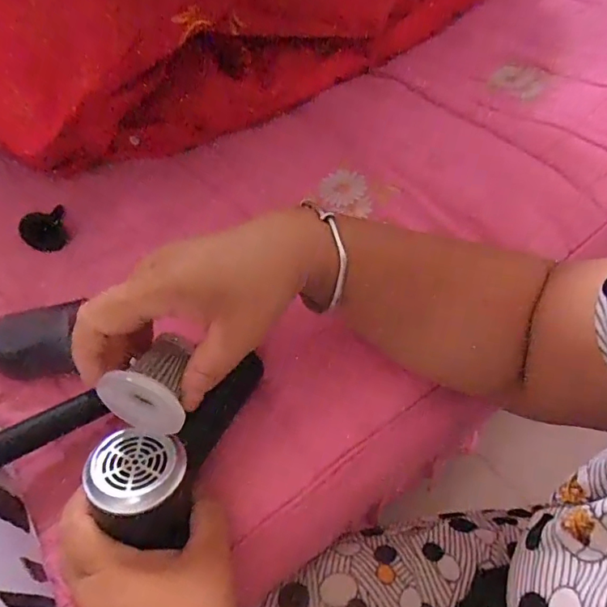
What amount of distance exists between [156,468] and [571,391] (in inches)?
10.63

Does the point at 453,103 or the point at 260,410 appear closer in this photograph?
the point at 260,410

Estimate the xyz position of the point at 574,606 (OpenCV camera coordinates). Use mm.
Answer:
(127, 142, 227)

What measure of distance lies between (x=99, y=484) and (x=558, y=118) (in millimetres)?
509

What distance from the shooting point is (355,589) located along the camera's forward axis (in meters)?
0.347

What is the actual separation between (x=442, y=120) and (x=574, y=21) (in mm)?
248

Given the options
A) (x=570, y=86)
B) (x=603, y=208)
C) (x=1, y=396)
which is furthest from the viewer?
(x=570, y=86)

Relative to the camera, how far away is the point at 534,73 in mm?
534

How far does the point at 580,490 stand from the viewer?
0.846 ft

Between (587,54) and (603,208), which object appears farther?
(587,54)

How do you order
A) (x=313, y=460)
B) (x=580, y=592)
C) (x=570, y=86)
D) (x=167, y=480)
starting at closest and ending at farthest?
(x=580, y=592), (x=167, y=480), (x=313, y=460), (x=570, y=86)

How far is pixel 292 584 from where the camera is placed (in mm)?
354

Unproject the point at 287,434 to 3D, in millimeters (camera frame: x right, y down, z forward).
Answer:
(-11, 95, 350)

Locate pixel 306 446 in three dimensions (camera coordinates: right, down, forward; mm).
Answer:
(2, 103, 349)

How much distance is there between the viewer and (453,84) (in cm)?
54.8

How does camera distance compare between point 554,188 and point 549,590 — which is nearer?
point 549,590

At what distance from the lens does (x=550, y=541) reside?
0.833ft

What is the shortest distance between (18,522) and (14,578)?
4.5cm

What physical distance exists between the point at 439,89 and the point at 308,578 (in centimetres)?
50.1

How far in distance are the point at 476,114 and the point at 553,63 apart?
12.7 cm

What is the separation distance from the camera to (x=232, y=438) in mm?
343

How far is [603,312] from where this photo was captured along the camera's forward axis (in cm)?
26.0

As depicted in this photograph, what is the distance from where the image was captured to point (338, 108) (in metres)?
0.524
